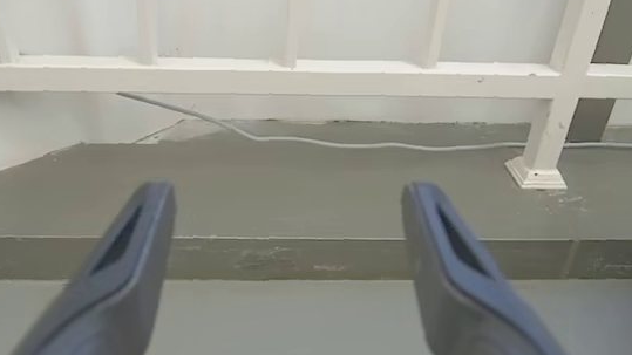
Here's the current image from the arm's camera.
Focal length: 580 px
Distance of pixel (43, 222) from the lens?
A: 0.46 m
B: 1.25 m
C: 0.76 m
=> C
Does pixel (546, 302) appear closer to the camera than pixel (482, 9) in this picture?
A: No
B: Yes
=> B
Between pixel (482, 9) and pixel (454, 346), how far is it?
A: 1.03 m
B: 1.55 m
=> A
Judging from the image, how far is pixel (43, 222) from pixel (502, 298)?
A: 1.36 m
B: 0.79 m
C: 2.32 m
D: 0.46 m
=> B
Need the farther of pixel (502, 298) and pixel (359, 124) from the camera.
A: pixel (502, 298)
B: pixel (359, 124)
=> B
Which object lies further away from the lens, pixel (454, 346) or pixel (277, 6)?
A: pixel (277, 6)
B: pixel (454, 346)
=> A
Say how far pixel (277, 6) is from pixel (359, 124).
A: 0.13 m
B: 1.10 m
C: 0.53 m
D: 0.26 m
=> D
